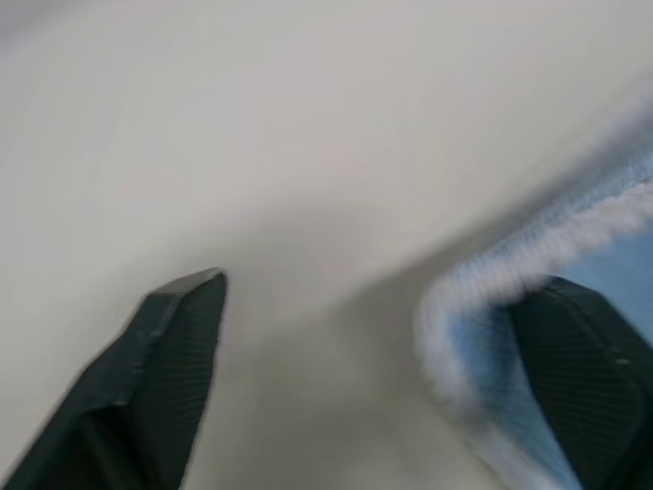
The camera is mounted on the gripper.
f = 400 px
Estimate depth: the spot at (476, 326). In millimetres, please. Roughly 96 millimetres.
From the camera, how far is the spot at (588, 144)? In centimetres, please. The camera is 12.5 centimetres from the spot at (588, 144).
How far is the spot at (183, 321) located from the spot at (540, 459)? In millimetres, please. Roughly 81 millimetres.
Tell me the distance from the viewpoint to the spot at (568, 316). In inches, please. 2.9 inches.
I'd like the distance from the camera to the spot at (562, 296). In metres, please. It's roughly 0.076 metres from the lens.
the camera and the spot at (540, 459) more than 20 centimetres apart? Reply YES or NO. NO.
